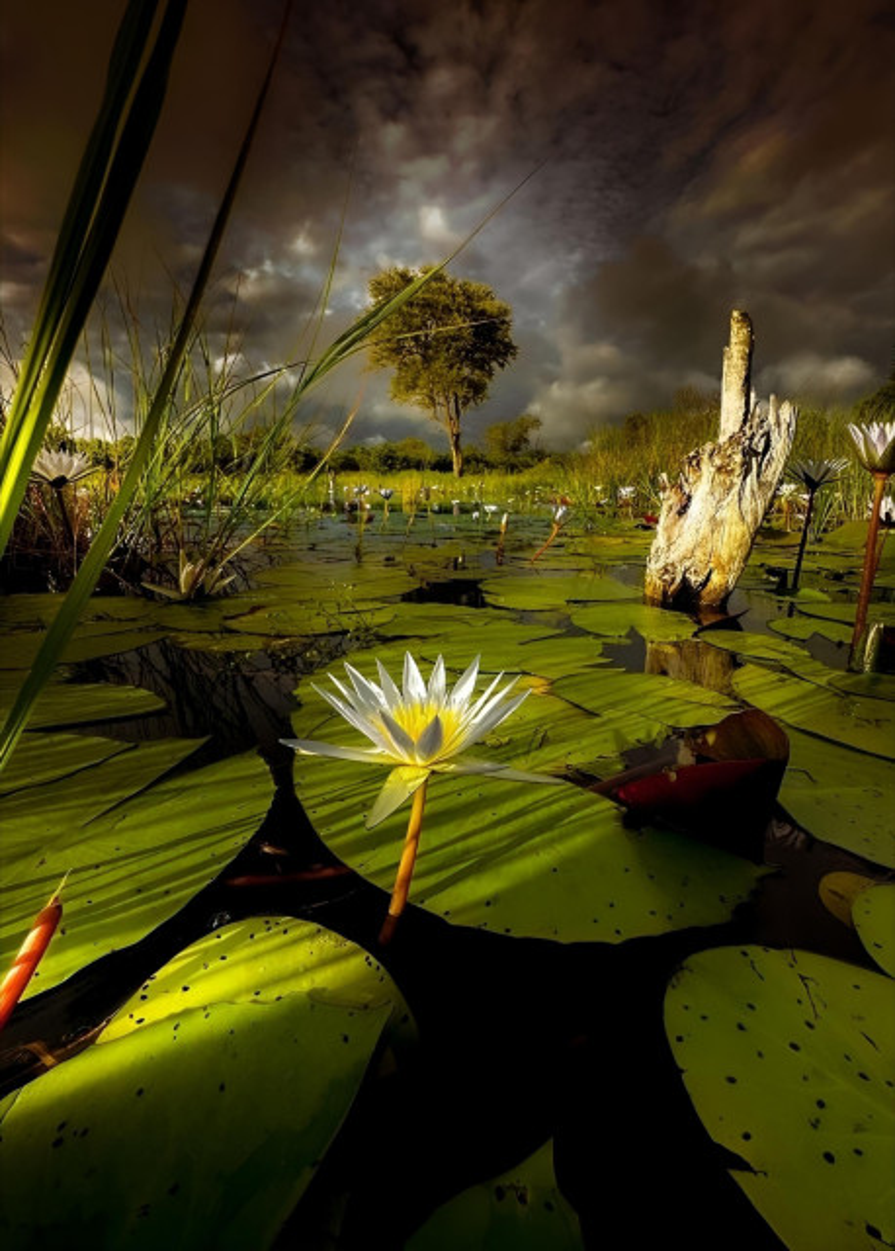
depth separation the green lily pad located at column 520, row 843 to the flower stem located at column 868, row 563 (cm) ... 26.8
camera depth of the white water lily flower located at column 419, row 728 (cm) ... 33.3
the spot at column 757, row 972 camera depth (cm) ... 29.6
